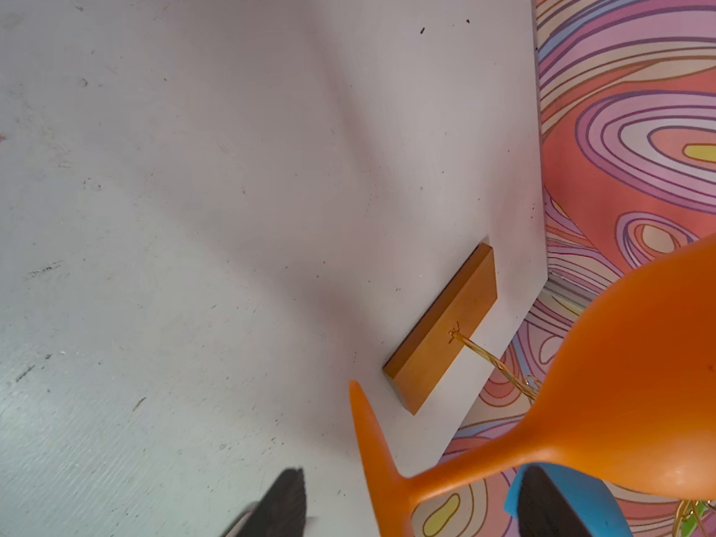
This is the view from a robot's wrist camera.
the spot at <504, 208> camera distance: 22.6 in
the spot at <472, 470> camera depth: 5.3 in
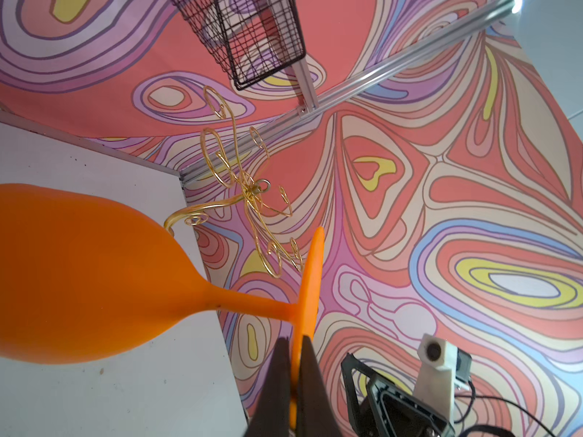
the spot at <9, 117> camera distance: 15.1 in
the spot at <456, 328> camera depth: 22.6 in
